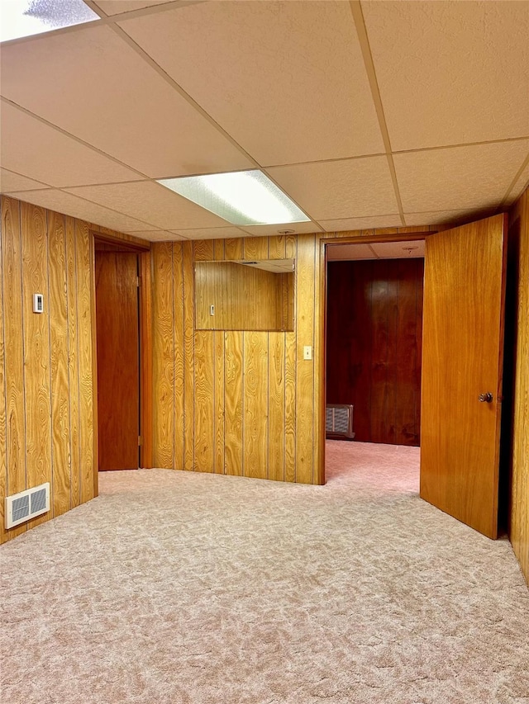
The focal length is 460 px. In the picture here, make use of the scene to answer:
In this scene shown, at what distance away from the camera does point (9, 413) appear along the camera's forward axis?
278cm

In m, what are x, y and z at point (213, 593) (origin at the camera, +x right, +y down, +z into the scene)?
(-0.25, 1.20, 2.25)

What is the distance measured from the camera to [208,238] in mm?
4027

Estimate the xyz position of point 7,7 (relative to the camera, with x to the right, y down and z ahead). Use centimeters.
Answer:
(-63, -85, 112)

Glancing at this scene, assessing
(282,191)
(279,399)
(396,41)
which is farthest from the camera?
(279,399)

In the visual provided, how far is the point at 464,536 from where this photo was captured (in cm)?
287

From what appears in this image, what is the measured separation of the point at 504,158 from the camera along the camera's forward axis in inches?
80.0

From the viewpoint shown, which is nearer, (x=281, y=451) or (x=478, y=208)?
(x=478, y=208)

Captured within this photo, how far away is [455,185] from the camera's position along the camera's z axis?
2416mm

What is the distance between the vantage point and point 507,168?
2164 millimetres

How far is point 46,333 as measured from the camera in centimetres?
308

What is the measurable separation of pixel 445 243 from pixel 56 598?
3189 mm

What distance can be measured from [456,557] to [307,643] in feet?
3.83

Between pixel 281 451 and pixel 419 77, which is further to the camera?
pixel 281 451

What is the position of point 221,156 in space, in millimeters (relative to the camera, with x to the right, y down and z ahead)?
(-191, -863, 2012)

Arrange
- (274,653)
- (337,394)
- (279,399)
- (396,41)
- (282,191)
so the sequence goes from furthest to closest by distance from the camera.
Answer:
(337,394), (279,399), (282,191), (274,653), (396,41)

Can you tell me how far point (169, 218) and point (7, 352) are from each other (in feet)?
4.46

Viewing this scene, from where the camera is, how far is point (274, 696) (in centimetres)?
163

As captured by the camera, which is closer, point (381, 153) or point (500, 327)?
point (381, 153)

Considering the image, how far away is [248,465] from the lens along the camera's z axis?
409cm

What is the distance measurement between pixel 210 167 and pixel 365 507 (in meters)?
2.58

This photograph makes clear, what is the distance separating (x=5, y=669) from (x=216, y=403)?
258cm

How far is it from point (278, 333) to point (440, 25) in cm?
290
